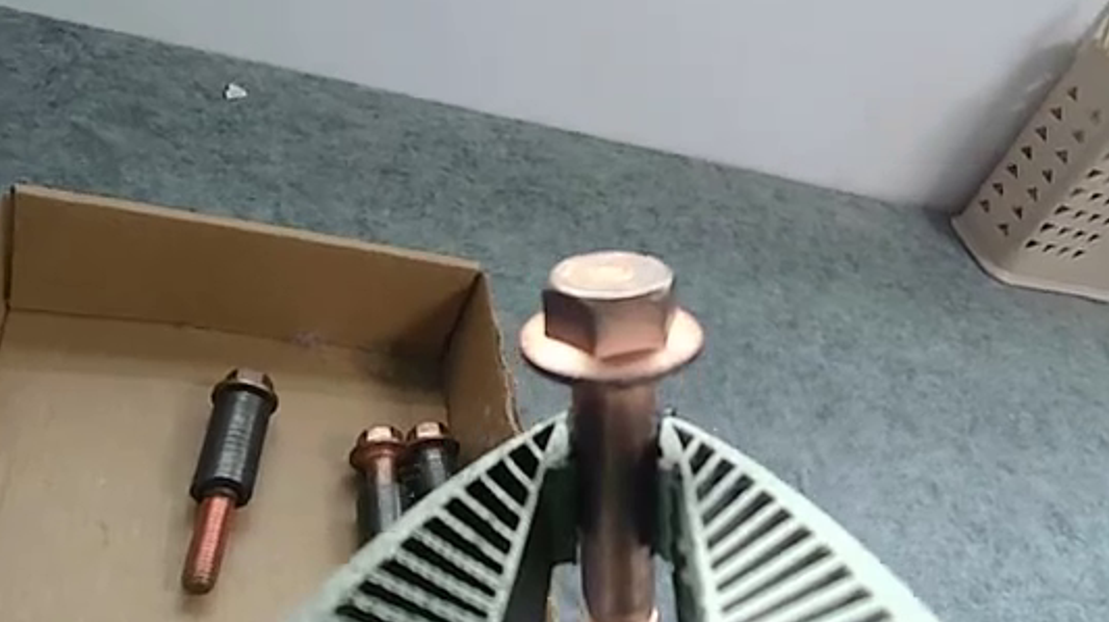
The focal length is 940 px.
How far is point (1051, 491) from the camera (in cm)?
50.3
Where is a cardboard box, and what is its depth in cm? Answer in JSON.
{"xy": [121, 308], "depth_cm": 31.7}
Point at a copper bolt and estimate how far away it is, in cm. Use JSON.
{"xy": [608, 333], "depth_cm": 11.2}
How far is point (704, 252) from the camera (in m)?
0.522
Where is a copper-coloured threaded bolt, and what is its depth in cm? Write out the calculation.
Position in the image: (215, 510)
Endpoints: (195, 594), (219, 493)
Size in pixels = sqrt((219 - 195)**2 + (594 - 493)**2) = 104 px
True size ~ 3.0 cm
Distance from the camera = focal length * true size / size in pixels = 940 * 3.0 / 104 = 27.1 cm
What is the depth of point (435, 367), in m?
0.370
